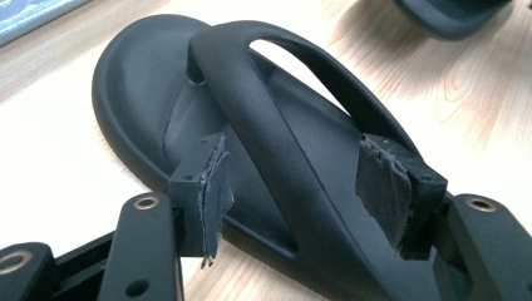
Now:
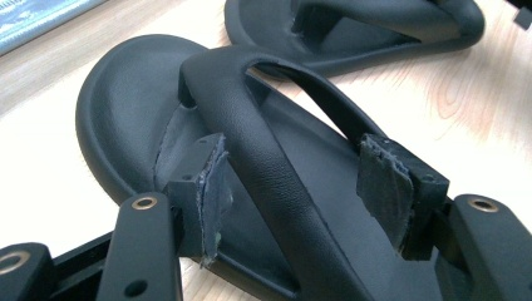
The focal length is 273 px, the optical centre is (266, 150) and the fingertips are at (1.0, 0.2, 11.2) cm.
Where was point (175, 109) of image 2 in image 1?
[184, 84]
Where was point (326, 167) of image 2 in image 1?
[328, 141]
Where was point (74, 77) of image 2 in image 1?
[91, 53]
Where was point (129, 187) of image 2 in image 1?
[140, 152]
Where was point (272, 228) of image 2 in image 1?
[277, 199]
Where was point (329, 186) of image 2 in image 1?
[330, 159]
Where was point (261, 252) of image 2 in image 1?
[261, 215]
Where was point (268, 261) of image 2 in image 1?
[268, 224]
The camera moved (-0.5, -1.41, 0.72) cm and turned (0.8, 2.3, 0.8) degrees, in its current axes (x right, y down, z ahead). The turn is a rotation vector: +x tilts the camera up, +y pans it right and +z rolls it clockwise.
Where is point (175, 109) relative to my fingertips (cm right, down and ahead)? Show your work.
In image 1: (184, 84)
Lens distortion: small
Without the rotation = (184, 84) rotated by (-0.8, -2.3, -0.8) degrees = (171, 88)
Parallax in y = 88 - 109 = -21 px
Pixels from centre = 88 - 150 = -62 px
Depth = (focal length * move down - pixels from centre * move ahead) / parallax = (273 * (-1.41) - (-62) * 0.72) / (-21) = (-384.93 - (-44.64)) / (-21) = -340.29 / (-21) = 16.2 cm
Right of the camera = (x - centre x) * depth / focal length = (175 - 266) * 16.2 / 273 = -5.4 cm
Down from the camera = (y - centre y) * depth / focal length = (109 - 150) * 16.2 / 273 = -2.4 cm
Offset = (right, down, depth) - fingertips = (-5.4, -2.4, 16.2) - (1.0, 0.2, 11.2) = (-6.4, -2.6, 5.0) cm
Would the fingertips close on that exact spot? no
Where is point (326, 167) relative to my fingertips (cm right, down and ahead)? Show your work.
In image 1: (328, 141)
Lens distortion: small
Without the rotation = (328, 141) rotated by (-0.8, -2.3, -0.8) degrees = (316, 144)
Parallax in y = 144 - 167 = -23 px
Pixels from centre = 144 - 150 = -6 px
Depth = (focal length * move down - pixels from centre * move ahead) / parallax = (273 * (-1.41) - (-6) * 0.72) / (-23) = (-384.93 - (-4.32)) / (-23) = -380.61 / (-23) = 16.5 cm
Right of the camera = (x - centre x) * depth / focal length = (326 - 266) * 16.5 / 273 = 3.6 cm
Down from the camera = (y - centre y) * depth / focal length = (167 - 150) * 16.5 / 273 = 1.0 cm
Offset = (right, down, depth) - fingertips = (3.6, 1.0, 16.5) - (1.0, 0.2, 11.2) = (2.6, 0.8, 5.3) cm
Would the fingertips close on that exact spot? no
